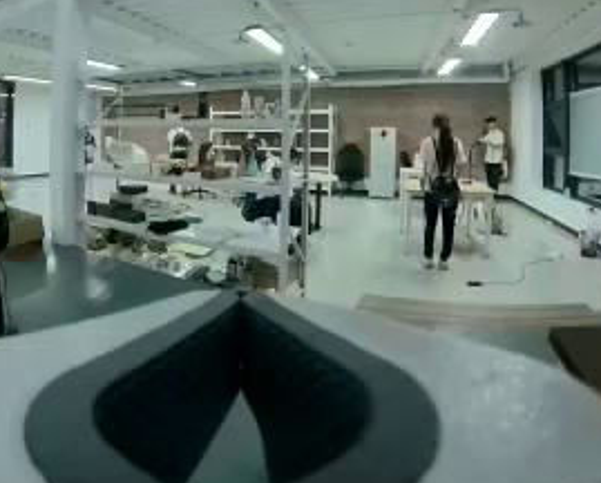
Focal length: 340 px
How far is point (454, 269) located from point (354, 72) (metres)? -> The distance is about 4.361 m.
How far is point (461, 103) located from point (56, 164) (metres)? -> The distance is about 6.598 m.
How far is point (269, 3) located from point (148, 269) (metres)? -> The distance is about 2.764 m.
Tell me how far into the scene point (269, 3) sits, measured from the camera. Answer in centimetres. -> Around 279.9 cm.
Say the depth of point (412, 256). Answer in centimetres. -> About 406.1 cm.
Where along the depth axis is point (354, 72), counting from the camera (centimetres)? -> Close to 611.8 cm.
